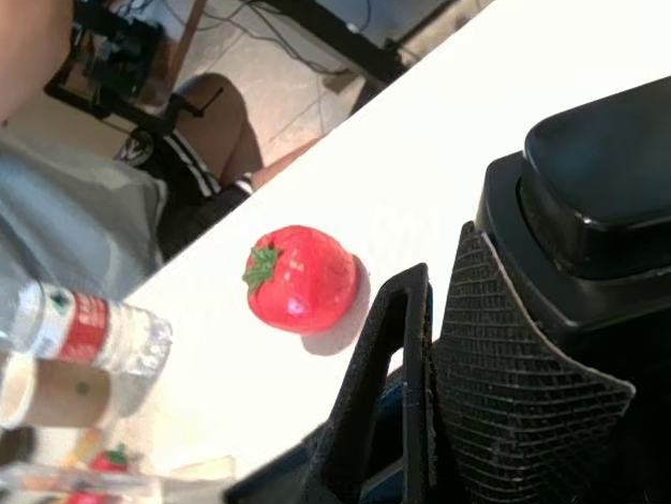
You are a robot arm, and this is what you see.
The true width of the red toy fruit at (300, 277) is 8 centimeters.
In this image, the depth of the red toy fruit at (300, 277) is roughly 46 centimeters.
